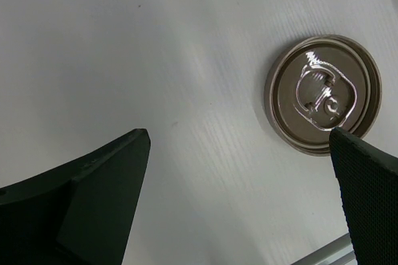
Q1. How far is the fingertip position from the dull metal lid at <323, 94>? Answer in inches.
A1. 7.0 inches

